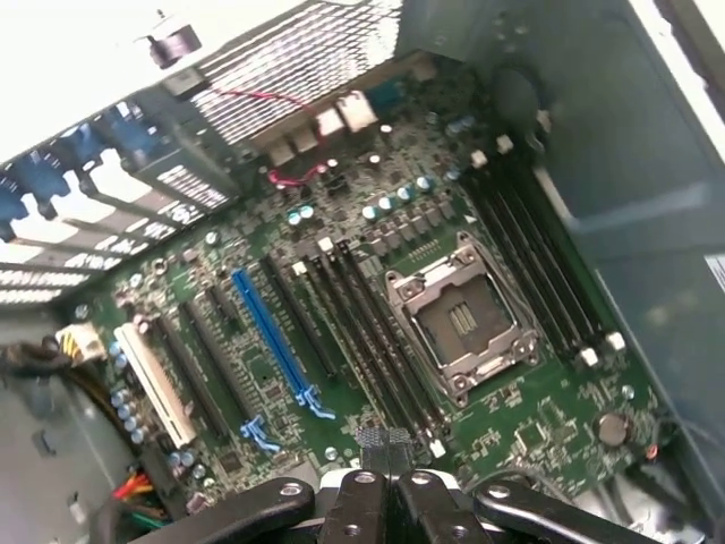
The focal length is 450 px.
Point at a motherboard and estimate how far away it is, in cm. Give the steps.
Position in the image: (409, 289)
Edges: (164, 456), (568, 238)
Size in the image = √((568 − 164)² + (456 − 238)²) = 459 px
Actual size ≈ 30.8 cm
Depth = focal length × actual size ÷ size in the image = 450 × 30.8 ÷ 459 = 30.2 cm
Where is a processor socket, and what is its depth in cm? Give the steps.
Position in the image: (467, 316)
Edges: (435, 262), (497, 373)
Size in the image = √((497 − 435)² + (373 − 262)²) = 127 px
Actual size ≈ 8.4 cm
Depth = focal length × actual size ÷ size in the image = 450 × 8.4 ÷ 127 = 29.8 cm
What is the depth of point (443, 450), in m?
0.280
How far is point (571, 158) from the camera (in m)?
0.262
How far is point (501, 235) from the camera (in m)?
0.300
